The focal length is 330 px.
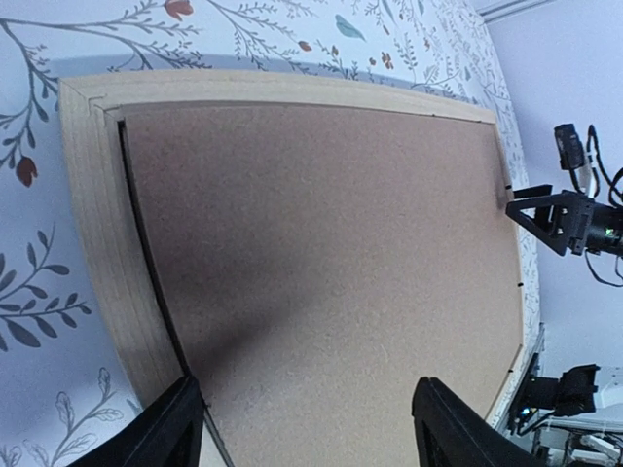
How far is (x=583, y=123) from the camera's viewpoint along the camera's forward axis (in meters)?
0.495

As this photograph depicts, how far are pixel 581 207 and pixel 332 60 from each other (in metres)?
0.288

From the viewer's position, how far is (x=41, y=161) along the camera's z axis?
9.0 cm

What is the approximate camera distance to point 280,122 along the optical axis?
147 mm

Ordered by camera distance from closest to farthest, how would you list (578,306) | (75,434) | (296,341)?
(75,434) → (296,341) → (578,306)

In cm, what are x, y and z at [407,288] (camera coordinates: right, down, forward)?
(6.2, 3.7, 19.9)

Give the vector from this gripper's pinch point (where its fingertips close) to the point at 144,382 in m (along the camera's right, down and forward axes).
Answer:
(-0.057, 0.002, 0.003)

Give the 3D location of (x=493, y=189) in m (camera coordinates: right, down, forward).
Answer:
(0.208, -0.045, 0.334)

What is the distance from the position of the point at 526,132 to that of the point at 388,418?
654 mm

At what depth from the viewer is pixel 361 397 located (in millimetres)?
165

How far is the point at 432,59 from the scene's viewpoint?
30.3 cm

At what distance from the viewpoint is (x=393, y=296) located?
0.622 feet

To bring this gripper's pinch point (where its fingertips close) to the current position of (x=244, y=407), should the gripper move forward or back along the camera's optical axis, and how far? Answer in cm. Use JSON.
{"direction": "forward", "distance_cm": 2.7}

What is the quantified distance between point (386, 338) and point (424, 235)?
0.077 m

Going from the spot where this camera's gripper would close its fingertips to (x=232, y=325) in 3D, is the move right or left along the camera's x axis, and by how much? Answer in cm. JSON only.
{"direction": "left", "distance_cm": 3.0}

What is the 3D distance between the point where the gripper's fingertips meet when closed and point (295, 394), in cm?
5.0

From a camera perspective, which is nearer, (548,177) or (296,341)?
(296,341)

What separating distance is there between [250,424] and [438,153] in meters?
0.228

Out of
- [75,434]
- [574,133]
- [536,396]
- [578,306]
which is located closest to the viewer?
[75,434]

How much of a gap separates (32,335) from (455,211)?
0.280 m

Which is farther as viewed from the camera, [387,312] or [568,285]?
[568,285]

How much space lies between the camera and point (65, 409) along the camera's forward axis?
0.085 metres

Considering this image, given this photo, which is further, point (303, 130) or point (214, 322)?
point (303, 130)

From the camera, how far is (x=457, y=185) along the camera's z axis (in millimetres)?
264

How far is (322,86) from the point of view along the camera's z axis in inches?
6.61

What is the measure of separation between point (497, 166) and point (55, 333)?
434mm

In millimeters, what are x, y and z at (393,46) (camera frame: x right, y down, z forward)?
(73, -157, 250)
